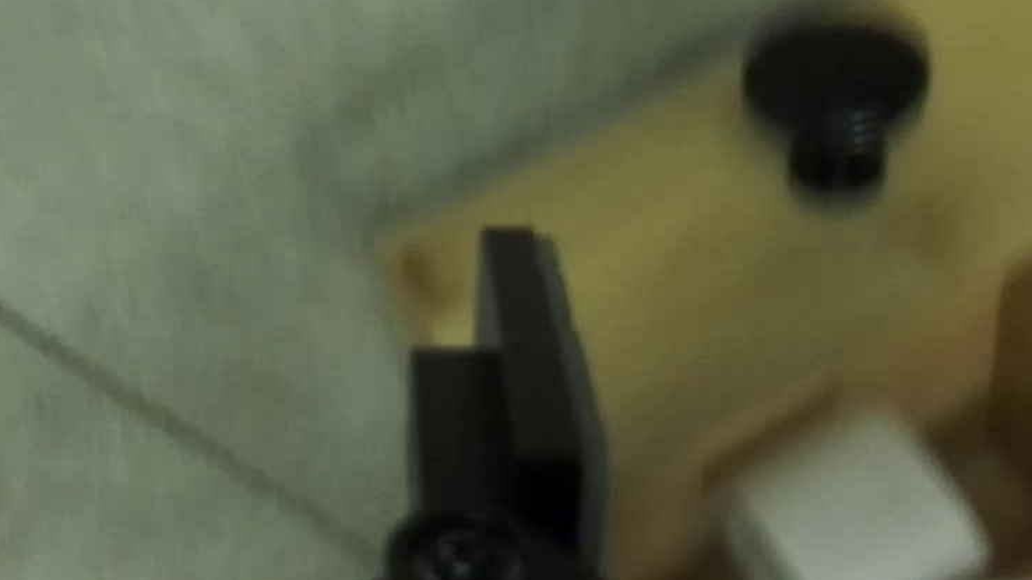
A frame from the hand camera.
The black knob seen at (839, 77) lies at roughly 24.9 centimetres from the camera.
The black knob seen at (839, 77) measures 2.8 centimetres across.
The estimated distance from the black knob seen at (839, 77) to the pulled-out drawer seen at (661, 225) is 4.1 centimetres.
